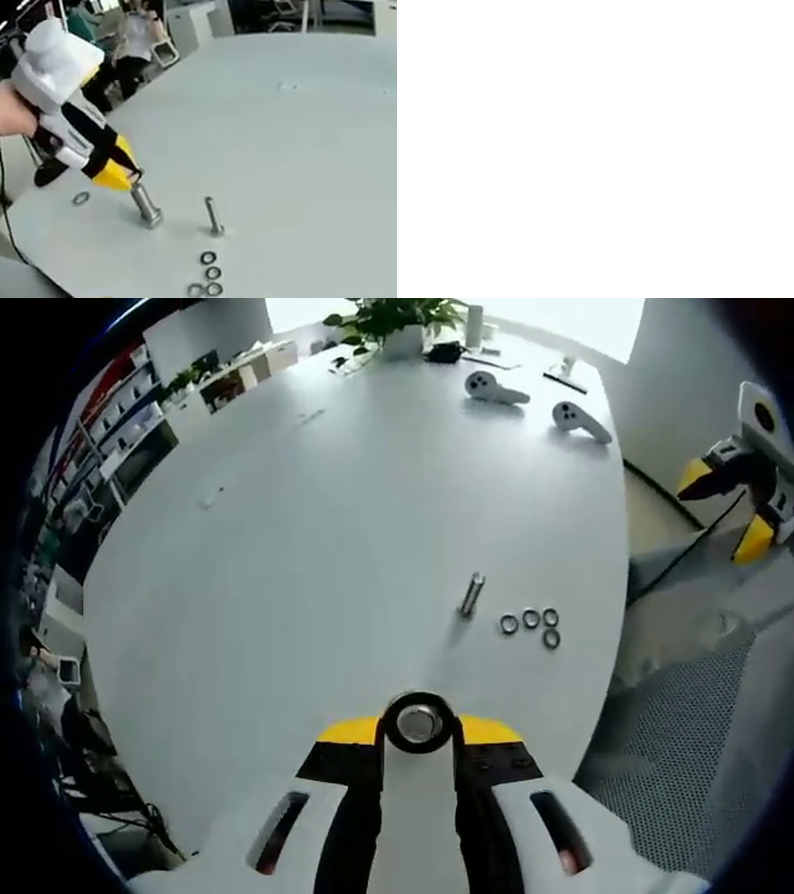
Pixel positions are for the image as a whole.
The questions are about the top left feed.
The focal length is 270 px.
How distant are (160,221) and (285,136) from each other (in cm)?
25.1

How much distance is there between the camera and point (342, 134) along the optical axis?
414 mm

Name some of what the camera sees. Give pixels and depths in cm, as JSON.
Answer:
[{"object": "large white table", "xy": [358, 145], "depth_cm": 38.4}, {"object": "thin bolt", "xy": [213, 213], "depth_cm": 30.1}, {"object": "thick stud", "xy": [147, 199], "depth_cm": 33.9}]

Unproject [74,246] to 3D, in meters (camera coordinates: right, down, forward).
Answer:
(-0.185, 0.141, 0.358)

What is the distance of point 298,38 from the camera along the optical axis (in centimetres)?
96.4

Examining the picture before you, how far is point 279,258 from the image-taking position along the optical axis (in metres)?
0.270

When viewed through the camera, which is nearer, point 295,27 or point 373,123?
point 373,123

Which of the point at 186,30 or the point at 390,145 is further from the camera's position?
the point at 186,30

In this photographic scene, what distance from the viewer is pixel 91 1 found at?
428.2 cm

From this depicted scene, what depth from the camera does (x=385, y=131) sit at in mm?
392

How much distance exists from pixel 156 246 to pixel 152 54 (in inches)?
83.49

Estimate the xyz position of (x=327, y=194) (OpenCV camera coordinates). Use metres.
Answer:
(0.169, 0.054, 0.324)

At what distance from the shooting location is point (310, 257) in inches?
10.19

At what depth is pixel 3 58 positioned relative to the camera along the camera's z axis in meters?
3.940

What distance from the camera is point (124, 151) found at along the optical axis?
31.8 centimetres

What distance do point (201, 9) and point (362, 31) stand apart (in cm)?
238.3

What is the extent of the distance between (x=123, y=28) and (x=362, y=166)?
7.614 feet

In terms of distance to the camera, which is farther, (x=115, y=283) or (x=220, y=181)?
(x=220, y=181)
